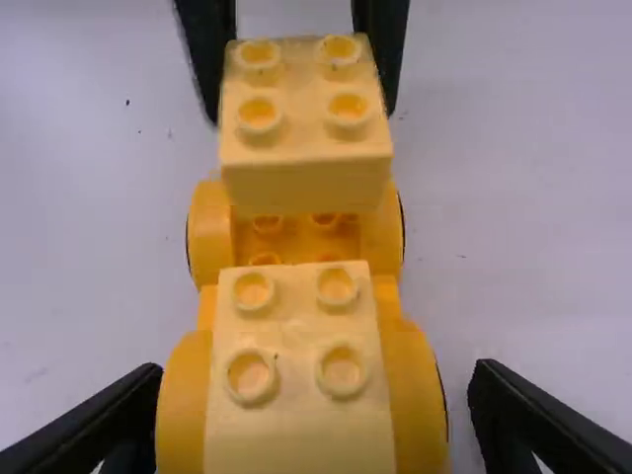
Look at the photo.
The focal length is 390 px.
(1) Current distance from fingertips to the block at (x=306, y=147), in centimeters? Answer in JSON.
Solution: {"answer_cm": 5.7}
